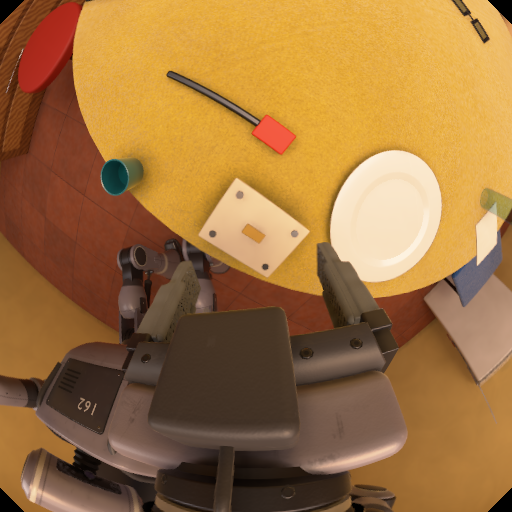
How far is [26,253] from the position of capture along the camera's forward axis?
1209mm

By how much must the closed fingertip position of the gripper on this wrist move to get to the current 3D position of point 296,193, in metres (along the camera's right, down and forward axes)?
(0.068, -0.112, 0.170)

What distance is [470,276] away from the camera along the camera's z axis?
2.333 feet

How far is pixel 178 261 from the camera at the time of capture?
109.2 cm

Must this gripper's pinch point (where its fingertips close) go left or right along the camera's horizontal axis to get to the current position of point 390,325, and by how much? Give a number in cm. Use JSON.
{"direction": "right", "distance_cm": 5.8}

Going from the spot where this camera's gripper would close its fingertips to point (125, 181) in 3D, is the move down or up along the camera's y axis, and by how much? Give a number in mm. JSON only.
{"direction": "up", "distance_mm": 141}

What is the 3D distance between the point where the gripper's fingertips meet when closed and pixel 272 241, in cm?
17.7

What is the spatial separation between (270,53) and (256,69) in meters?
0.038

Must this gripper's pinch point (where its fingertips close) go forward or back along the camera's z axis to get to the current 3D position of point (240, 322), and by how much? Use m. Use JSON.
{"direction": "back", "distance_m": 0.107}

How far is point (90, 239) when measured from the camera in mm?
1154

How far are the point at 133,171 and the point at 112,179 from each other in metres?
0.056

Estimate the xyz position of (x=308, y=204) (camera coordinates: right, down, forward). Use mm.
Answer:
(89, -87, 338)

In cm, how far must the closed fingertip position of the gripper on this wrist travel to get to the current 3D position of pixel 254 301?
127.6

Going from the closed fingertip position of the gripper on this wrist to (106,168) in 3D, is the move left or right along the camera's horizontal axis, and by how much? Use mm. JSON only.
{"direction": "left", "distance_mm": 240}

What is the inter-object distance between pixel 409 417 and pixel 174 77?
105.75 inches

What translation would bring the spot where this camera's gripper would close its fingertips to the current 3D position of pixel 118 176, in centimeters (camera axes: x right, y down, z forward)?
(-24.4, -15.0, 13.7)

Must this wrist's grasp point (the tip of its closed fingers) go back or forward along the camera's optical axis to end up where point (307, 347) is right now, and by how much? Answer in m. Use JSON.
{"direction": "back", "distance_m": 0.094}

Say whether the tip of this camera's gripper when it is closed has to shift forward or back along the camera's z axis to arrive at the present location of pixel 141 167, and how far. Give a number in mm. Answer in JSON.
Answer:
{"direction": "forward", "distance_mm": 135}

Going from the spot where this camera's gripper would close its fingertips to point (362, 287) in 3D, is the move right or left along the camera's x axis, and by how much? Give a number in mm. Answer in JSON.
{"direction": "right", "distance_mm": 56}

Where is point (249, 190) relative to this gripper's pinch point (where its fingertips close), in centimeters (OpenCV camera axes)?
(-0.9, -10.3, 13.1)
